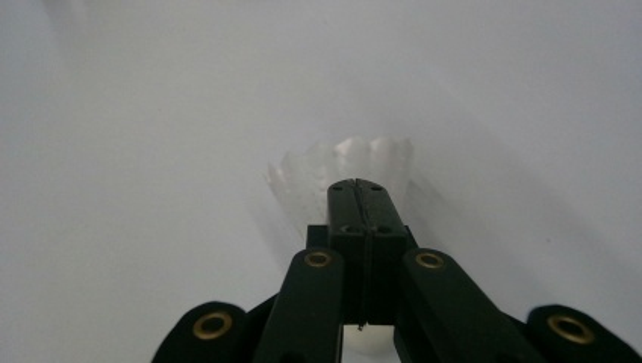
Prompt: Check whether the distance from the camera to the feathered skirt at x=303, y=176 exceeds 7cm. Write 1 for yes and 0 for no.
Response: 1

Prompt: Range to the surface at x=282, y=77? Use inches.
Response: Close to 8.2in.

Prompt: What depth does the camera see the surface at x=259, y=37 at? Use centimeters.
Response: The surface at x=259, y=37 sits about 22.9cm away.

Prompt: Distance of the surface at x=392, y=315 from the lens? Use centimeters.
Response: Approximately 7.6cm.

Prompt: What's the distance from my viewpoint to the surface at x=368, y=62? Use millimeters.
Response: I'd say 209mm.

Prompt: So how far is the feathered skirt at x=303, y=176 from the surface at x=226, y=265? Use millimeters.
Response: Roughly 57mm in a straight line.

